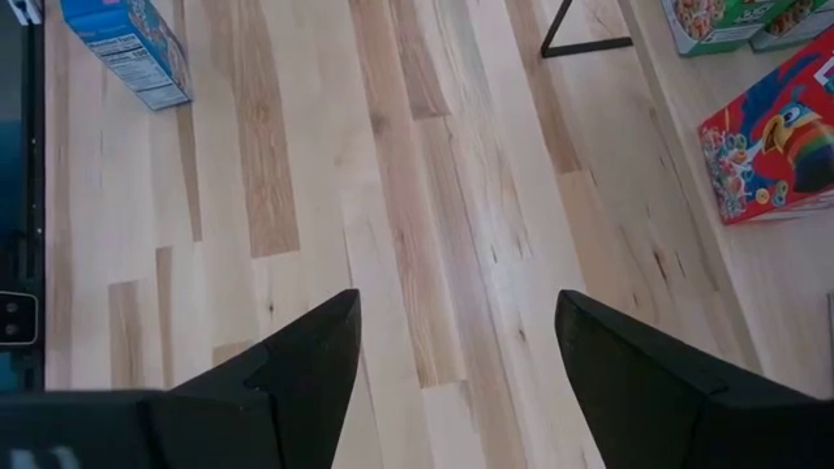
On the wrist cam picture, the green cereal box at (713, 25) is away from where the fingers aim, vertically, by 0.090m up.
In the pointing direction, the distance still to close between the jaws and the green cereal box at (713, 25) is 0.204m.
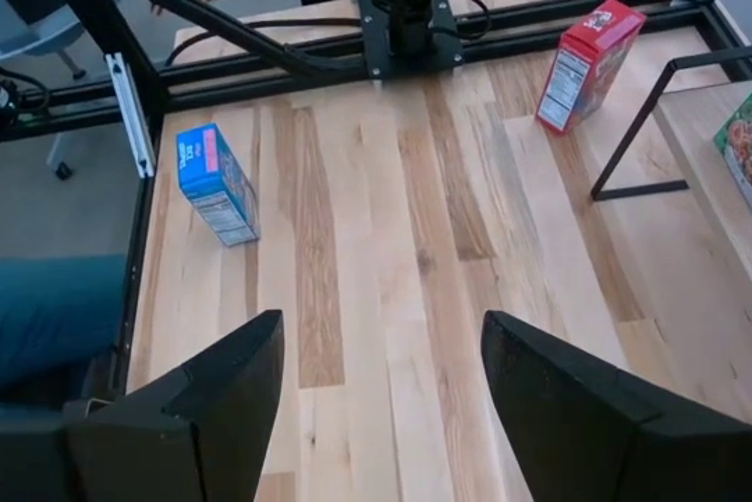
On the wrist cam picture, the green cereal box at (751, 133) is away from where the fingers aim, vertically, by 0.026m up.
In the pointing direction, the distance still to close between the jaws and the green cereal box at (751, 133) is 0.218m.
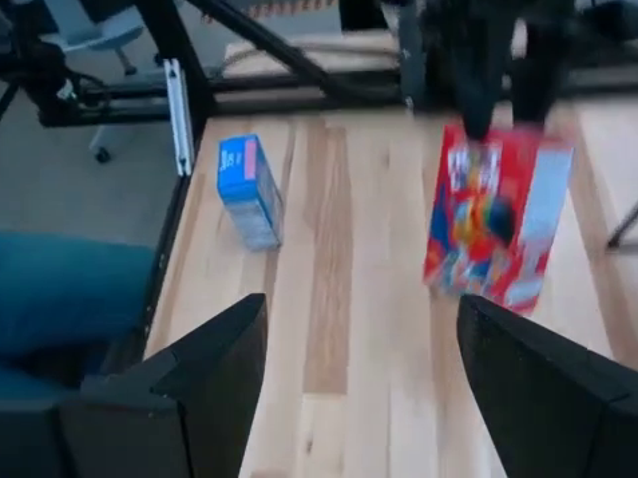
In the pointing direction, the distance still to close between the jaws and the box at (502, 184) is 0.174m.
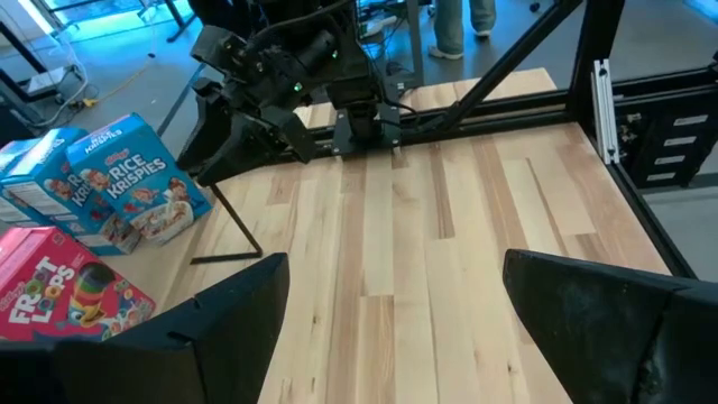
In the pointing direction, the distance still to close between the jaws and the blue box at (18, 214) is 0.225m.
